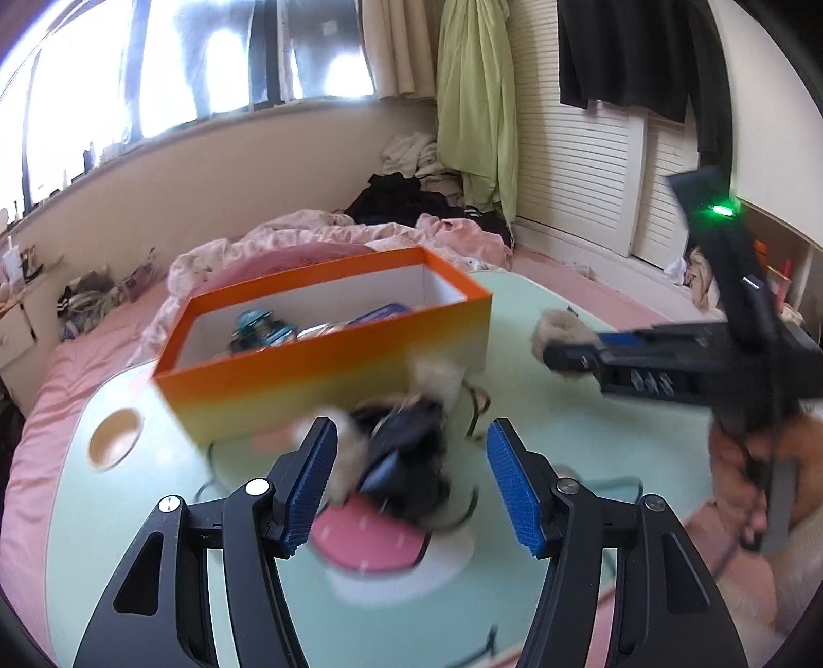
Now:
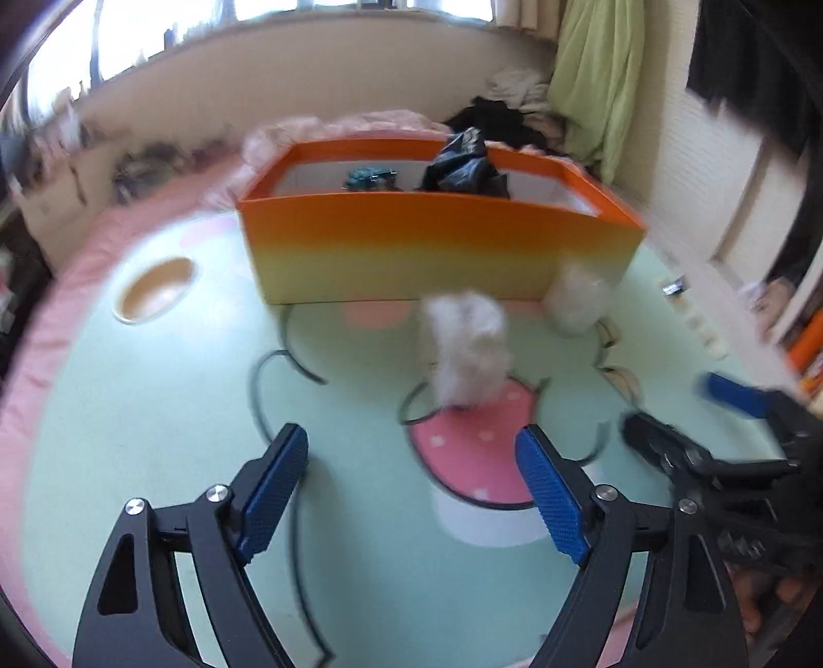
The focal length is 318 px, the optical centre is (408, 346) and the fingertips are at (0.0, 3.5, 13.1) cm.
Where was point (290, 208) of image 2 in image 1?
[190, 378]
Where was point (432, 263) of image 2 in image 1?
[310, 388]
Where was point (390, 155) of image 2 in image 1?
[270, 292]
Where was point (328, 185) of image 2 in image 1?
[222, 336]
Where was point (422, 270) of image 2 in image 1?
[299, 398]
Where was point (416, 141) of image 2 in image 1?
[289, 273]
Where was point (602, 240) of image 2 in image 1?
[450, 322]
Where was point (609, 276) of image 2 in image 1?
[465, 351]
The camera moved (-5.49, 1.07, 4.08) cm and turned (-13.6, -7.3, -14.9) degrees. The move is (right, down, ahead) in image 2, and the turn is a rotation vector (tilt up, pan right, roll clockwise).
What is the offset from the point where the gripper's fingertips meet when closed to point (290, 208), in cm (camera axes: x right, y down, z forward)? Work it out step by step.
Same point in image 1: (190, 378)
Lens distortion: too large to triangulate
Estimated depth ≈ 12.4 cm
Right of the camera ≈ -5.2 cm
Down from the camera ≈ -6.1 cm
Offset = (right, down, depth) - fingertips = (-5.2, -6.1, 12.4) - (0.0, 3.5, 13.1) = (-5.2, -9.6, -0.7) cm
Would closing now pinch that exact spot? no
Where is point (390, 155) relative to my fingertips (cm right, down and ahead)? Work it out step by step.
Same point in image 1: (270, 292)
Lens distortion: too large to triangulate
Estimated depth ≈ 21.6 cm
Right of the camera ≈ -1.4 cm
Down from the camera ≈ -14.9 cm
Offset = (right, down, depth) - fingertips = (-1.4, -14.9, 21.6) - (0.0, 3.5, 13.1) = (-1.4, -18.4, 8.5) cm
Would closing now pinch that exact spot? no
